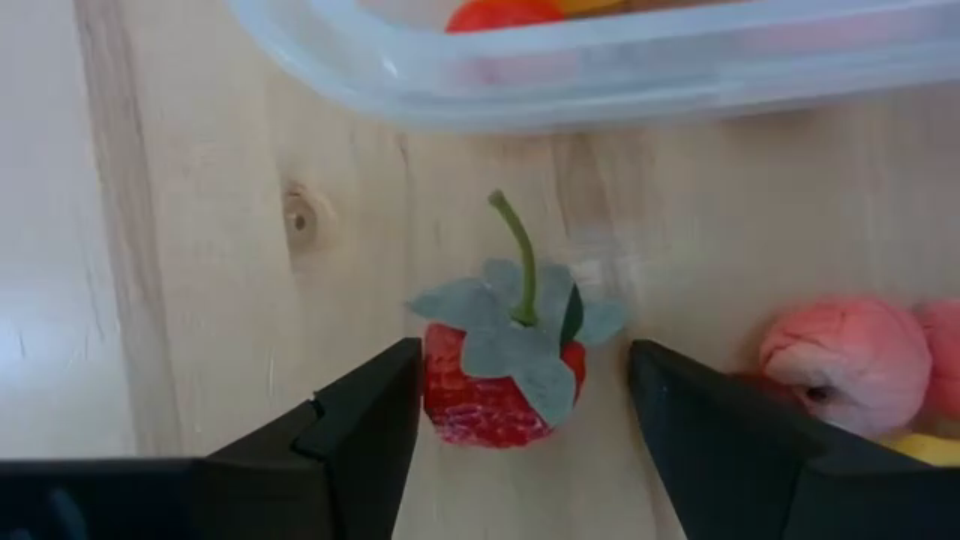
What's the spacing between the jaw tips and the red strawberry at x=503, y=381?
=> 1.0 in
